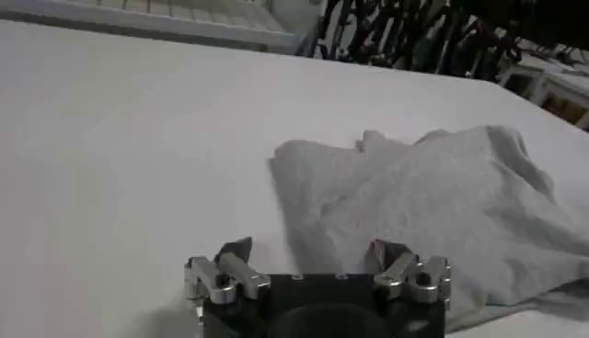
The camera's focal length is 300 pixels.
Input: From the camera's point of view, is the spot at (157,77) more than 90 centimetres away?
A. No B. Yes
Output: A
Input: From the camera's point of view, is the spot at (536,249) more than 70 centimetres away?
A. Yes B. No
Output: B
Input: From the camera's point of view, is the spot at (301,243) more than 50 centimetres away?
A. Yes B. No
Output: B
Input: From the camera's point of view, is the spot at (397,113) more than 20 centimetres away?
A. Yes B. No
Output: A
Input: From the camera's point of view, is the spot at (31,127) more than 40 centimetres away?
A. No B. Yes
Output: A
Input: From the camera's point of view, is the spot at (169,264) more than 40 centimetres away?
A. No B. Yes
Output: A
